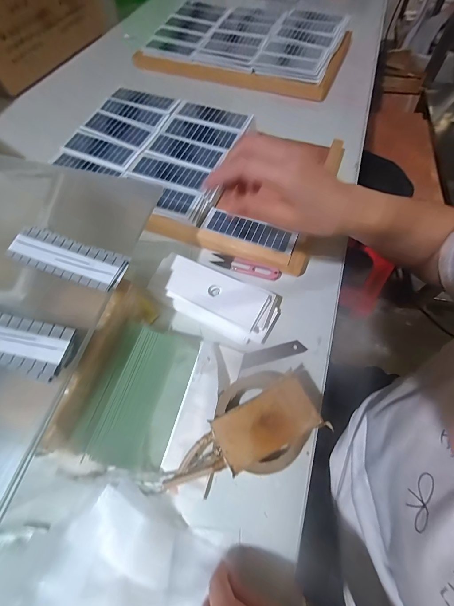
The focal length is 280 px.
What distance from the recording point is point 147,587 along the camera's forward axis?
0.23m

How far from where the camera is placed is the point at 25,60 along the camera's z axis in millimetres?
626

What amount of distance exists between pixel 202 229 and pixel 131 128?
0.25m

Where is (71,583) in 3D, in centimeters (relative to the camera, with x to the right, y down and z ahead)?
(-12.8, 23.0, 22.7)

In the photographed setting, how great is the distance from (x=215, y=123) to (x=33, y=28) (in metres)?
0.52

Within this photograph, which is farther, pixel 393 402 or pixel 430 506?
pixel 393 402

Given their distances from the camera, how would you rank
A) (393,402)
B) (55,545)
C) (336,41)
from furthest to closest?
(336,41) > (393,402) > (55,545)

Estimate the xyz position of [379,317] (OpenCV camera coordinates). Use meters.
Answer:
(0.643, 0.061, 1.164)

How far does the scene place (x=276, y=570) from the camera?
25.0 cm

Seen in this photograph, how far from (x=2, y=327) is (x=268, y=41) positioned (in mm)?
804

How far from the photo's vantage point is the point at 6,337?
23.9 cm

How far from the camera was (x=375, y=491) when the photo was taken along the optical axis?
30.7 centimetres

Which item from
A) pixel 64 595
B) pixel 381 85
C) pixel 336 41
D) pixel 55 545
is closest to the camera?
pixel 64 595

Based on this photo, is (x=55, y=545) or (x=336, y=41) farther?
(x=336, y=41)

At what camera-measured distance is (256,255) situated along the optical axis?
0.40 metres

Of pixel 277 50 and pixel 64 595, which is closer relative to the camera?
pixel 64 595

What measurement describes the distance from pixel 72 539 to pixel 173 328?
0.733 feet

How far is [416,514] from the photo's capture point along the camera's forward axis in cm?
24.8

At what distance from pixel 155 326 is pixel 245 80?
0.61 metres

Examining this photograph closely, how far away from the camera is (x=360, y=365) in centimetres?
111.5

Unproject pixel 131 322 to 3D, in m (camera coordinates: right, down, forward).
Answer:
(-0.113, 0.023, 0.329)

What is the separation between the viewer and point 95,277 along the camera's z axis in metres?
0.27

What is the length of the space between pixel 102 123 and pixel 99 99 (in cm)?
46.4
